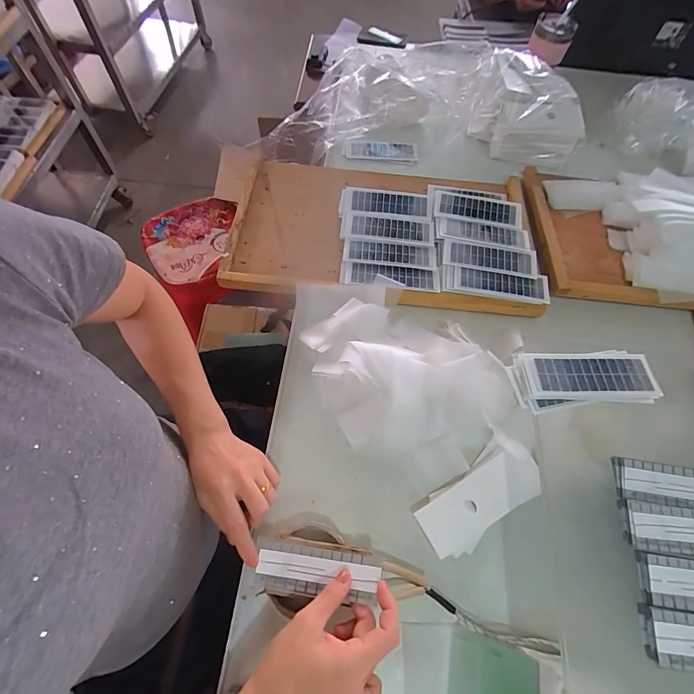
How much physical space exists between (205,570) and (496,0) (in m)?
1.877

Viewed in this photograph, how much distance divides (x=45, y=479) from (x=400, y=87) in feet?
2.660

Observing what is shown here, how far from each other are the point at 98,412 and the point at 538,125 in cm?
84.2

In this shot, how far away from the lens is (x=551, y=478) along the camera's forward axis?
435 mm

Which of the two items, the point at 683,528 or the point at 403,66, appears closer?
the point at 683,528

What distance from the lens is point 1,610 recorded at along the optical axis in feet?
0.630

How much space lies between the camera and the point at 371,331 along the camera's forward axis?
490mm

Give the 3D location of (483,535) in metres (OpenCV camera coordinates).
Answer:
(0.160, 0.221, 0.419)

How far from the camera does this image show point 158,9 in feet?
6.510

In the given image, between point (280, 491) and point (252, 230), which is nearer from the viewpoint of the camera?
point (280, 491)

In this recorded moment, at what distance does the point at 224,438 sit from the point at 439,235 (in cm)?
44.4

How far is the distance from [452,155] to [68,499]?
0.866m

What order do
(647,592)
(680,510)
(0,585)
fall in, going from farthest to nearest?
1. (680,510)
2. (647,592)
3. (0,585)

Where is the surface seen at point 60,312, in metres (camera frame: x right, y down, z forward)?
(-0.197, -0.024, 0.245)

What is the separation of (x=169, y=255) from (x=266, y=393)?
499 millimetres

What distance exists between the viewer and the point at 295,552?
369 millimetres

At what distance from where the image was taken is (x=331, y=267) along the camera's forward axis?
1.907 feet

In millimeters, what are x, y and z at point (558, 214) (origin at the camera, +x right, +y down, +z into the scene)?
(396, -249, 669)

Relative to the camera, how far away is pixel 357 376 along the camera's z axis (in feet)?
1.487

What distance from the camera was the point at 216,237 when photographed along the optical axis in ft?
3.333

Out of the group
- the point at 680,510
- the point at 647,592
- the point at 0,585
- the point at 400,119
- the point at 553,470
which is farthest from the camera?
the point at 400,119

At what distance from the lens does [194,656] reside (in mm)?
393

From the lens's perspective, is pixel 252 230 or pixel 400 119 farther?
pixel 400 119
